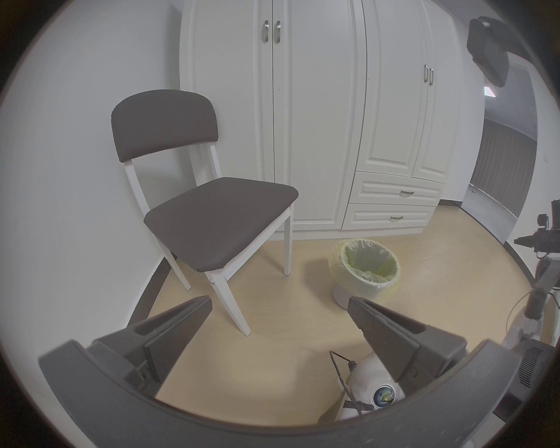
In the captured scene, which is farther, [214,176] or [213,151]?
[214,176]

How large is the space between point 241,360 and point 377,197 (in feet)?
3.285

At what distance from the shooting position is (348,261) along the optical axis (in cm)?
57.9

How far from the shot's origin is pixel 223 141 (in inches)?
23.03

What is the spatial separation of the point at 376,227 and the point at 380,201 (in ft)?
0.668

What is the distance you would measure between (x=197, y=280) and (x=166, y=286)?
17.6cm

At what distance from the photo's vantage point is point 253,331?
1.634ft

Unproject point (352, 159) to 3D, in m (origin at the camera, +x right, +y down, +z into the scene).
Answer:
(0.350, -0.312, 0.650)

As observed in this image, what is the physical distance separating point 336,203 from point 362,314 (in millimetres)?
784

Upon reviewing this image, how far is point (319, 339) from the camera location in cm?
46.8

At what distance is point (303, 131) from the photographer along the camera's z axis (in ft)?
1.900

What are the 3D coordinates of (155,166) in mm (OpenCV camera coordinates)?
(-629, -293, 607)

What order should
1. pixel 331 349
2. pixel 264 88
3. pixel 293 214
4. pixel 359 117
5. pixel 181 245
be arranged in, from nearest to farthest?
pixel 181 245, pixel 331 349, pixel 264 88, pixel 359 117, pixel 293 214

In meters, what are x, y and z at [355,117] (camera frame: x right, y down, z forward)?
(0.332, -0.469, 0.538)

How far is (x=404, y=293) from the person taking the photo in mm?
580

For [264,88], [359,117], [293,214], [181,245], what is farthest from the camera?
[293,214]

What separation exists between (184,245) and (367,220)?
0.945 meters

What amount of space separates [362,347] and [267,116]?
977 mm

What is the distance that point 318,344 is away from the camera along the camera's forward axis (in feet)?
1.484

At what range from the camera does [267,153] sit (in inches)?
24.76

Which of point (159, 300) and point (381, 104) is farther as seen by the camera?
point (159, 300)

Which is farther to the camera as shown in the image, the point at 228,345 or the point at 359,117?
the point at 359,117

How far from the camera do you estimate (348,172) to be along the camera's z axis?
0.687 m
